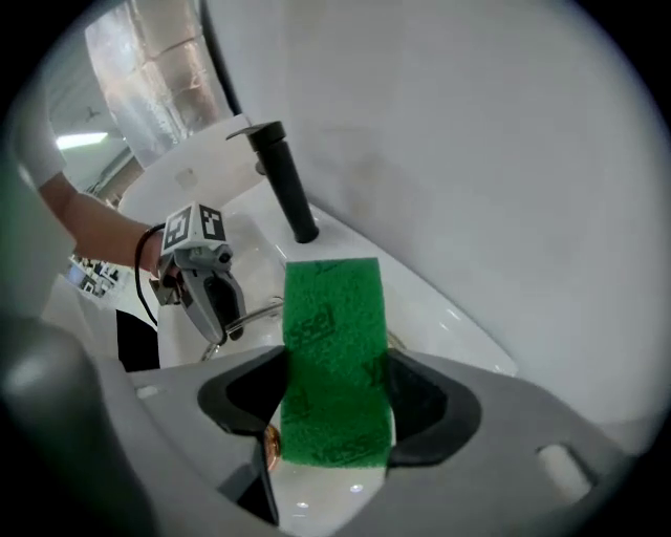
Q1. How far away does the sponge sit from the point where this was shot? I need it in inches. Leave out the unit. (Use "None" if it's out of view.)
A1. 3.4

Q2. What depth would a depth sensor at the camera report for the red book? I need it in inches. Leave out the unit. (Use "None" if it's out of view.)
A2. None

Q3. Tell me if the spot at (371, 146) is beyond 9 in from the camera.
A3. no

